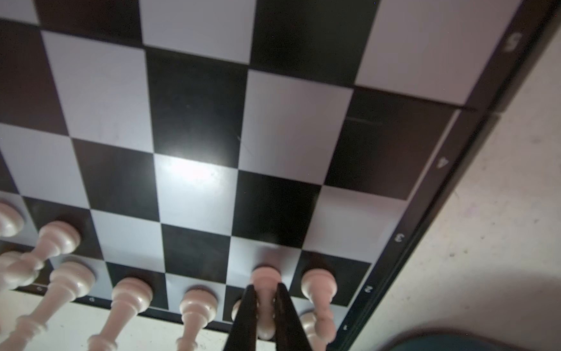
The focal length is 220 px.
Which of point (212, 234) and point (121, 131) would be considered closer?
point (121, 131)

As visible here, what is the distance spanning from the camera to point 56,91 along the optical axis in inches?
2.60

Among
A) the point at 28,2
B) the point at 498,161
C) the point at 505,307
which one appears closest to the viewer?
the point at 28,2

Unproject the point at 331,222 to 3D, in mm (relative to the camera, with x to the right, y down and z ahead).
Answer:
(20, 18, 89)

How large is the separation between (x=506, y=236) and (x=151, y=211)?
163 mm

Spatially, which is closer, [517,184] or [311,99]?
[311,99]

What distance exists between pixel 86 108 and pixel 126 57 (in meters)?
0.024

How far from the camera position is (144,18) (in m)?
0.057

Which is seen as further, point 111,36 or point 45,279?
point 45,279

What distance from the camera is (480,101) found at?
0.068 meters

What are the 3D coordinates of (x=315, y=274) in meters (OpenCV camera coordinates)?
(0.015, 0.042, 0.100)

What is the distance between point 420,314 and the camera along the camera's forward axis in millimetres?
140

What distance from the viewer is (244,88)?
0.066m

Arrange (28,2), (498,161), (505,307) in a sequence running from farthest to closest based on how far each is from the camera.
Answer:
(505,307) → (498,161) → (28,2)

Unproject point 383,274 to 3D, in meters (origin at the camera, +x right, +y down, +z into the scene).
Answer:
(0.046, 0.042, 0.102)

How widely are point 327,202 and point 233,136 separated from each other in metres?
0.042

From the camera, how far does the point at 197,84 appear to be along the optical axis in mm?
65

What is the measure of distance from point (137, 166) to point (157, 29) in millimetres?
46

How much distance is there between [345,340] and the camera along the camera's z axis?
12.9cm

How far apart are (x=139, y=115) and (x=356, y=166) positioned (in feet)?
0.251

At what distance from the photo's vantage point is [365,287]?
10.7cm

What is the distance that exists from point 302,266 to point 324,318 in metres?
0.021

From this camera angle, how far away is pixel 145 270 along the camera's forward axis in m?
0.105
